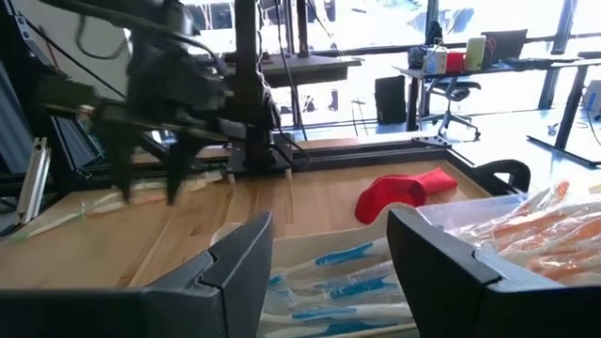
Q: The spot at pixel column 193, row 156 is further than the spot at pixel column 105, row 19 by how much? Give it in mm. A rough figure will do.
A: 65 millimetres
Q: Between the spot at pixel column 418, row 111 and the spot at pixel column 228, row 225, which is at greater depth?
A: the spot at pixel column 418, row 111
Q: Need depth of the spot at pixel column 63, row 161 from the camera. Give it in mm. A rough figure will do.
A: 540 millimetres
